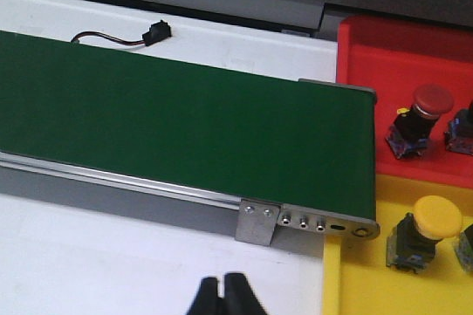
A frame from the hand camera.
<question>Which of the yellow button at (438, 218) or the red tray is the shorter distance from the camera? Tell me briefly.</question>
<answer>Should be the yellow button.</answer>
<question>For this image, determine the depth of the red button at (433, 99). Give it in cm. Round it. Tell me briefly.</question>
<answer>Maybe 41 centimeters.</answer>
<question>Would a ruler show the red button at (433, 99) as wider than 2.6 centimeters?</question>
<answer>Yep</answer>
